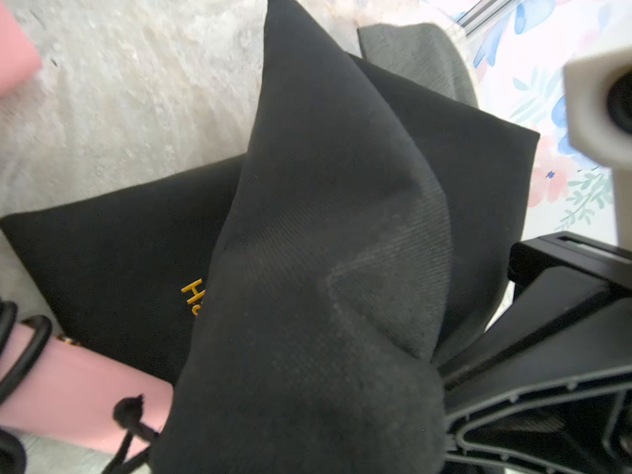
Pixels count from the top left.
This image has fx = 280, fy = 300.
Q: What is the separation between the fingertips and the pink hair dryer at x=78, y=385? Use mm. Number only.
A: 94
